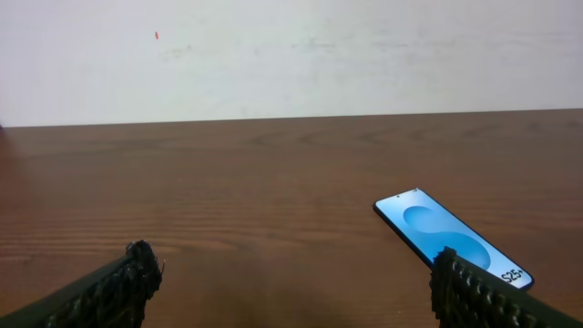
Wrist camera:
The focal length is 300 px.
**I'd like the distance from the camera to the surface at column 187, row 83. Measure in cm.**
55.7 cm

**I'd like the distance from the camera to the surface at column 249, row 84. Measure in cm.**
56.6 cm

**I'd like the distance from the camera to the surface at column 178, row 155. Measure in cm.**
48.6 cm

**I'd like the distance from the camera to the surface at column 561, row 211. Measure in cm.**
35.6 cm

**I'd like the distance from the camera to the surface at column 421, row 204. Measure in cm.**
35.9 cm

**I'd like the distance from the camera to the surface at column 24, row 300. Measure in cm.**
26.6 cm

